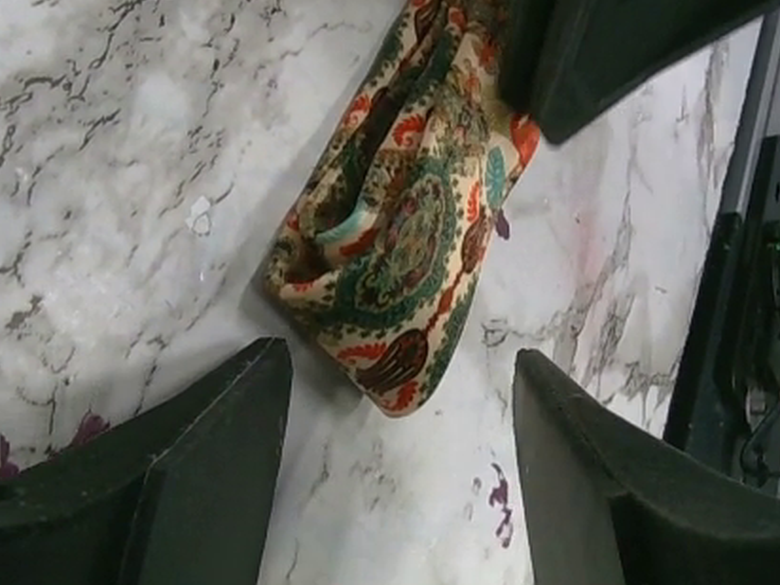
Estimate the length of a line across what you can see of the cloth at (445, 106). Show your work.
Physical size ~ 4.6 cm
Opposite edges: (372, 70), (533, 150)
Apparent size = sqrt((533 - 372)**2 + (150 - 70)**2) = 180 px
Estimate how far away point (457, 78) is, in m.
0.170
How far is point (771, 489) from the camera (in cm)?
41.4
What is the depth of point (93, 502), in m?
0.071
